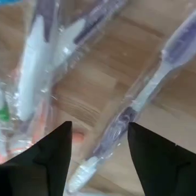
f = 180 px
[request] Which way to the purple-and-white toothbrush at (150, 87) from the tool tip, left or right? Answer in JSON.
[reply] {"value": "right"}
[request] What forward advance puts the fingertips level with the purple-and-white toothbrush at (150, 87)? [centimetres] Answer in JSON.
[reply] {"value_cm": 0.7}
